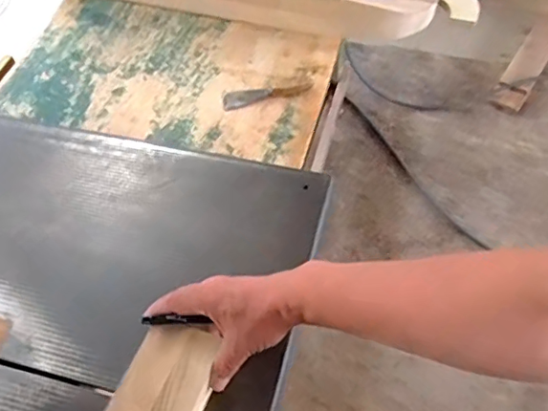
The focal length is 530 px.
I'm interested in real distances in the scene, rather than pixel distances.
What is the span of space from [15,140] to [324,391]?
1008 mm

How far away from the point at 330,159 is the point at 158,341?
1.43 metres

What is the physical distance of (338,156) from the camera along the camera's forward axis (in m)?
1.89

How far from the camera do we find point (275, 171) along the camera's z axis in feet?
2.27

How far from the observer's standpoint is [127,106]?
94.9cm

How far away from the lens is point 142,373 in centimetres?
50.4

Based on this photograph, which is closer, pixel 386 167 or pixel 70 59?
pixel 70 59

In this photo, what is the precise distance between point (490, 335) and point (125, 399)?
0.32 meters

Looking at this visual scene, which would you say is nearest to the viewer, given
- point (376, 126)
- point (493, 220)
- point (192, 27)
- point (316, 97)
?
point (316, 97)

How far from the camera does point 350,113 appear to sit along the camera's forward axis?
2.00 meters

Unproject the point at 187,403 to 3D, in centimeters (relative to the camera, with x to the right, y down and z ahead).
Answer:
(-8.0, 18.4, 49.3)

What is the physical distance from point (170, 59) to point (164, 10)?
15.6cm

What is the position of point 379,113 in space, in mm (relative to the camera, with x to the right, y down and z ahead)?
(399, -350, 2033)

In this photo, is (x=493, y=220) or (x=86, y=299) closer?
(x=86, y=299)

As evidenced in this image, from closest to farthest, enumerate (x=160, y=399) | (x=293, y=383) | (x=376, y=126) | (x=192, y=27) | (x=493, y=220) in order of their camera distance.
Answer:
(x=160, y=399)
(x=192, y=27)
(x=293, y=383)
(x=493, y=220)
(x=376, y=126)

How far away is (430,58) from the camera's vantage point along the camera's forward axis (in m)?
2.20

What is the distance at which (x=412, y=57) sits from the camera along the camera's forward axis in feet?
7.29

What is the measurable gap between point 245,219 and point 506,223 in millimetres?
1354

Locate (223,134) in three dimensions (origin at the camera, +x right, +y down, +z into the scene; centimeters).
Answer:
(-8.6, -12.0, 89.6)

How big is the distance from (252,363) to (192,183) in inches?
9.83

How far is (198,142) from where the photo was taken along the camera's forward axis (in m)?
0.89

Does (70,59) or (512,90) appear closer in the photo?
(70,59)

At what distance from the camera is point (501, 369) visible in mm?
376
